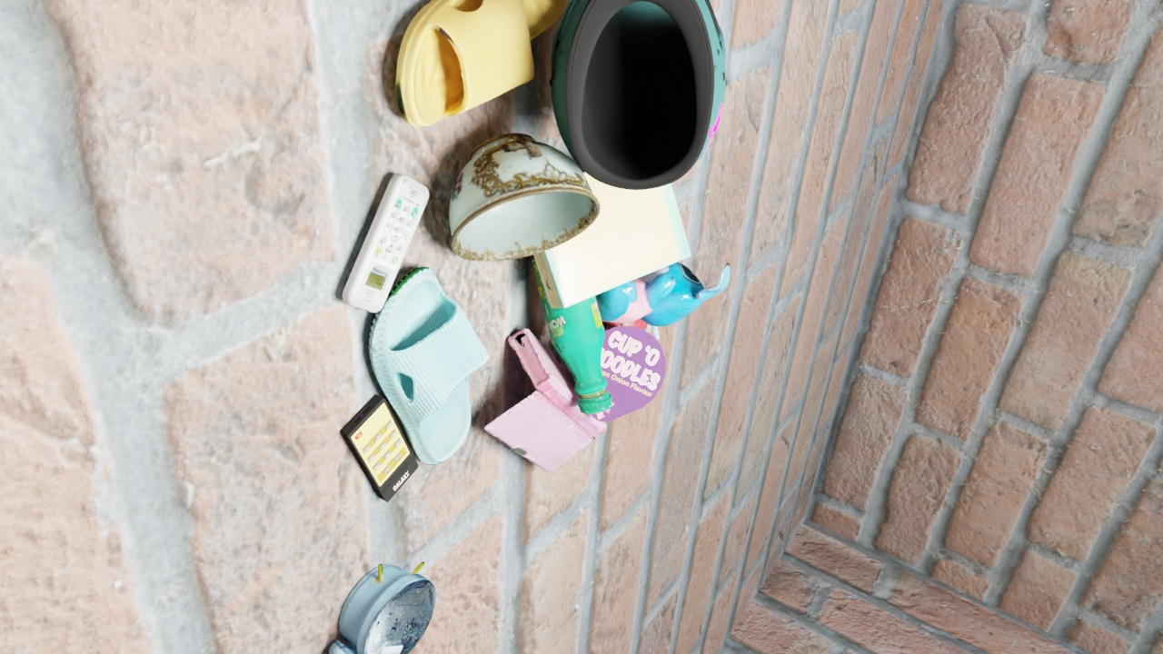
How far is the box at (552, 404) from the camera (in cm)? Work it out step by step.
Edge pixels: (506, 339), (589, 444)
Real span across the view ≈ 18.2 cm
Span in pixels = √((589 − 506)² + (444 − 339)²) = 134 px
Focal length ≈ 830 px
Distance = focal length × real span ÷ span in pixels = 830 × 18.2 ÷ 134 = 112.7 cm
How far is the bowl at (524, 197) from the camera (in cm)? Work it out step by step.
Edge pixels: (448, 207), (599, 207)
Real span across the view ≈ 15.7 cm
Span in pixels = 599 − 448 = 151 px
Distance = focal length × real span ÷ span in pixels = 830 × 15.7 ÷ 151 = 86.3 cm
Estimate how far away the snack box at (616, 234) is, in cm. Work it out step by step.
Edge pixels: (535, 259), (677, 203)
Real span across the view ≈ 18.4 cm
Span in pixels = √((677 − 535)² + (259 − 203)²) = 153 px
Distance = focal length × real span ÷ span in pixels = 830 × 18.4 ÷ 153 = 99.8 cm
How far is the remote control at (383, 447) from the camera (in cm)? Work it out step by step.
Edge pixels: (359, 409), (403, 483)
Real span across the view ≈ 9.5 cm
Span in pixels = √((403 − 359)² + (483 − 409)²) = 86 px
Distance = focal length × real span ÷ span in pixels = 830 × 9.5 ÷ 86 = 91.7 cm
